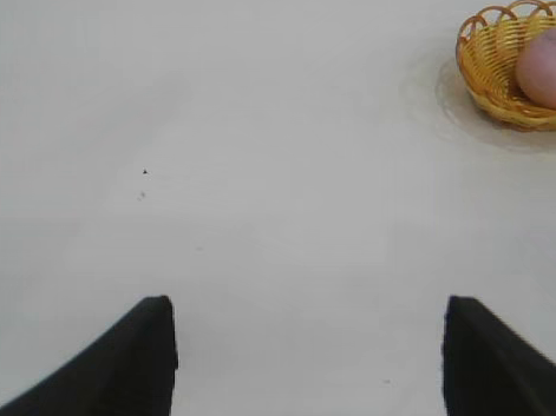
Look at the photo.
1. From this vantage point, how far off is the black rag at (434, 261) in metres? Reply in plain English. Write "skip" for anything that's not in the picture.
skip
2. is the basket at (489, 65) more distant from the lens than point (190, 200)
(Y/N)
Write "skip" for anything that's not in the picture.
Y
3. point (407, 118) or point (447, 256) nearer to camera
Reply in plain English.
Looking at point (407, 118) and point (447, 256), the camera sits closer to point (447, 256).
